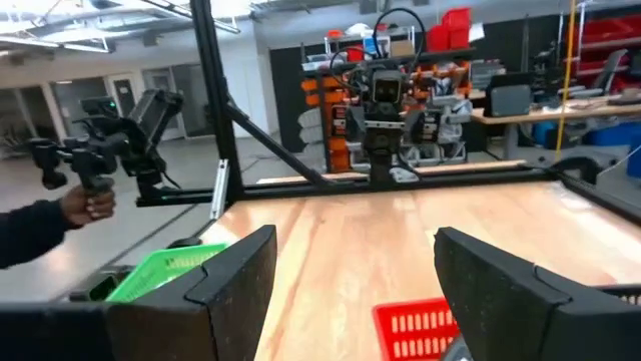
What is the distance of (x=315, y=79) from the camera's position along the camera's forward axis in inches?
99.66

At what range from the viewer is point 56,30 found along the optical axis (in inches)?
167.91

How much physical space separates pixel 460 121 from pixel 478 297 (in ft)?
7.577

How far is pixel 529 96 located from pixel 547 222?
1.867 m

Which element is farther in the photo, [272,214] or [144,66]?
[144,66]

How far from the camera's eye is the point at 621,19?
3.750 meters

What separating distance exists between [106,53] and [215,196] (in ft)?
16.324

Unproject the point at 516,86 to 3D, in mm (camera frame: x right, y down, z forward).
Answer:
(1217, -595, 2003)

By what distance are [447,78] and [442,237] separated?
2.282m

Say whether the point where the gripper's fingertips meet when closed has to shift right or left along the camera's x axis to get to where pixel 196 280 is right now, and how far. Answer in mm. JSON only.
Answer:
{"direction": "left", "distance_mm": 36}

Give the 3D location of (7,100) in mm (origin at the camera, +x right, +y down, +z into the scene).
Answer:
(-4117, -1061, 4186)

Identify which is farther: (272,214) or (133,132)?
(133,132)

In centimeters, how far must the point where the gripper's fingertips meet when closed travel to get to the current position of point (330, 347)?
25.5

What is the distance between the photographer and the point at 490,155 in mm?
3357

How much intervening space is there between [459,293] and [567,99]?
3.066m

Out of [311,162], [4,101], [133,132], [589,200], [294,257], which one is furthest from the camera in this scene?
[4,101]

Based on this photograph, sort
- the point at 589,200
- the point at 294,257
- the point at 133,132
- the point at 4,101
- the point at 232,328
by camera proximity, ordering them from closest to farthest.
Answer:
1. the point at 232,328
2. the point at 294,257
3. the point at 589,200
4. the point at 133,132
5. the point at 4,101

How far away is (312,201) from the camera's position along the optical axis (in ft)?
2.403

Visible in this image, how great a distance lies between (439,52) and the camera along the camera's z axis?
209.2cm

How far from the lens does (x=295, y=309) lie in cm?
37.9

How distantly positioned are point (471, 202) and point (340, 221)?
258 millimetres

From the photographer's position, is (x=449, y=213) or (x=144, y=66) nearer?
(x=449, y=213)

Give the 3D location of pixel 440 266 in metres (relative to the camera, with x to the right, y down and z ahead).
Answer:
(0.036, 0.026, 0.098)

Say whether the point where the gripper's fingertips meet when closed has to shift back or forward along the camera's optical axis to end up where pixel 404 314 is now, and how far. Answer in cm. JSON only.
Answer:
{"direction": "forward", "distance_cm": 17.6}

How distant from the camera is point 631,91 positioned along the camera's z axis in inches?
87.99

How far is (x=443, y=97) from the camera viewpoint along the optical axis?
214.4cm

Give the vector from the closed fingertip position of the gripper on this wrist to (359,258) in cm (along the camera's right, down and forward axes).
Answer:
(4.4, 9.3, 36.5)
